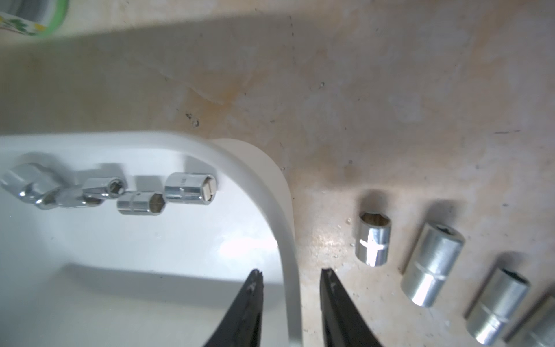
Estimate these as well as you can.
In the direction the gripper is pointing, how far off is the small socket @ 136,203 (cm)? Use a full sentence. Depth-wise, along the approach, the small socket @ 136,203 lies in front of the fingers by 3.9 centimeters.
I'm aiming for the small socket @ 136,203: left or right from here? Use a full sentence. The lateral correction needed for the small socket @ 136,203 is to the left.
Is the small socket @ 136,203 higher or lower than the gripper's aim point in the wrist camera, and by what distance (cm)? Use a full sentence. In the tool frame, the small socket @ 136,203's up/down displacement from the approach line is 1.5 centimeters up.
